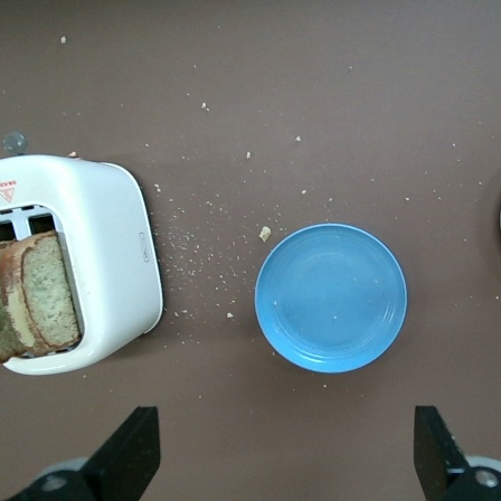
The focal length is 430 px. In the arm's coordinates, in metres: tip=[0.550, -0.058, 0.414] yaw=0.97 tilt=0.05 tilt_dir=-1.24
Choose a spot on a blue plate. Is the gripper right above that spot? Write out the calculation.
Blue plate: at (330, 291)
Going straight down, the gripper lands at: (317, 258)
Gap right in the image ≈ 0.016 m
Gap up in the image ≈ -0.045 m
Image right, in the arm's axes = (cos(yaw), sin(yaw)) = (cos(0.97), sin(0.97)) = (0.565, 0.825)
Image up, in the arm's axes = (-sin(yaw), cos(yaw)) = (-0.825, 0.565)
Move = gap right × image right + gap up × image up = 0.016 × (0.565, 0.825) + (-0.045) × (-0.825, 0.565) = (0.046, -0.012) m
New position = tip + move = (0.550, -0.058) + (0.046, -0.012) = (0.596, -0.070) m
Length of the move = √(0.046² + (-0.012)²) = 0.048 m
Lined up (within 0.02 m)? 0.048 ≥ 0.02, so no
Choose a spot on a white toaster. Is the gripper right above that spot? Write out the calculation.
White toaster: at (17, 197)
Going straight down, the gripper lands at: (317, 258)
Gap right in the image ≈ -0.288 m
Gap up in the image ≈ 0.089 m
Image right, in the arm's axes = (cos(yaw), sin(yaw)) = (cos(0.97), sin(0.97)) = (0.565, 0.825)
Image up, in the arm's axes = (-sin(yaw), cos(yaw)) = (-0.825, 0.565)
Move = gap right × image right + gap up × image up = -0.288 × (0.565, 0.825) + 0.089 × (-0.825, 0.565) = (-0.236, -0.187) m
New position = tip + move = (0.550, -0.058) + (-0.236, -0.187) = (0.314, -0.245) m
Length of the move = √((-0.236)² + (-0.187)²) = 0.301 m
Lined up (within 0.02 m)? 0.301 ≥ 0.02, so no
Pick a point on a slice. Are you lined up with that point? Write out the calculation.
Slice: at (32, 274)
Going straight down, the gripper lands at: (317, 258)
Gap right in the image ≈ -0.254 m
Gap up in the image ≈ 0.019 m, after correcting for the viewing angle (in raw pixels, the point is below the landing spot)
Image right, in the arm's axes = (cos(yaw), sin(yaw)) = (cos(0.97), sin(0.97)) = (0.565, 0.825)
Image up, in the arm's axes = (-sin(yaw), cos(yaw)) = (-0.825, 0.565)
Move = gap right × image right + gap up × image up = -0.254 × (0.565, 0.825) + 0.019 × (-0.825, 0.565) = (-0.159, -0.199) m
New position = tip + move = (0.550, -0.058) + (-0.159, -0.199) = (0.391, -0.257) m
Length of the move = √((-0.159)² + (-0.199)²) = 0.255 m
Lined up (within 0.02 m)? 0.255 ≥ 0.02, so no
